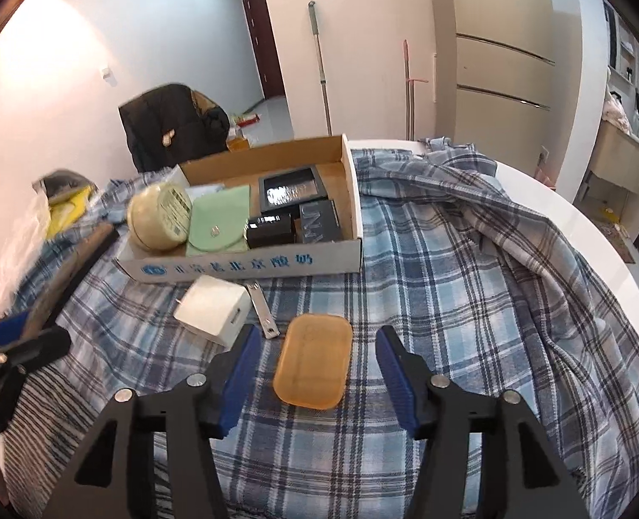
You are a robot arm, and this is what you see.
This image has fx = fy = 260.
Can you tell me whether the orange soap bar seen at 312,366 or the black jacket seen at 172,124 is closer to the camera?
Of the orange soap bar seen at 312,366 and the black jacket seen at 172,124, nearest the camera position is the orange soap bar.

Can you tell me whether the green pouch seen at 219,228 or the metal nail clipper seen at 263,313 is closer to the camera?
Of the green pouch seen at 219,228 and the metal nail clipper seen at 263,313, nearest the camera position is the metal nail clipper.

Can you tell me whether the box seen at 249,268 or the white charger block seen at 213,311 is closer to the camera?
Of the box seen at 249,268 and the white charger block seen at 213,311, nearest the camera position is the white charger block.

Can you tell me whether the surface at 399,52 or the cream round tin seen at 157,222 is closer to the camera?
Of the surface at 399,52 and the cream round tin seen at 157,222, nearest the camera position is the cream round tin seen at 157,222.

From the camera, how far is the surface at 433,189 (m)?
The estimated depth of the surface at 433,189 from the camera is 0.23 m.

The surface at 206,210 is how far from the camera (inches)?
The depth of the surface at 206,210 is 10 in.

